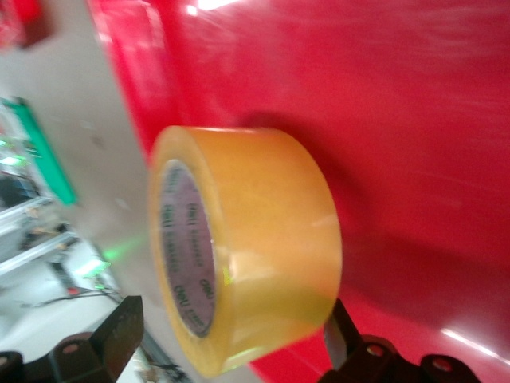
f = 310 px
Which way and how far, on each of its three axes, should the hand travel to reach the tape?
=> right: 0.012 metres, then up: 0.050 metres, then back: 0.053 metres
